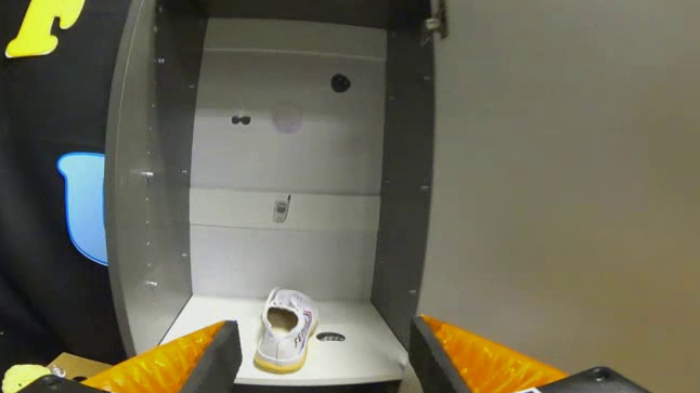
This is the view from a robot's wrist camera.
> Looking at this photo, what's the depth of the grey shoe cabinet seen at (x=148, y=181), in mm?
380 mm
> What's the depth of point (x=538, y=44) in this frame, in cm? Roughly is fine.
21 cm
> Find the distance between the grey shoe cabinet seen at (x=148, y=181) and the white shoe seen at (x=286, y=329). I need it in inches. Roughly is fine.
11 in
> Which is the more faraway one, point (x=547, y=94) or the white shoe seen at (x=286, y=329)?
the white shoe seen at (x=286, y=329)
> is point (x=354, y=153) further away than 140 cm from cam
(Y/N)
N
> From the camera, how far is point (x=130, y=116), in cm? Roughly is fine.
31 cm
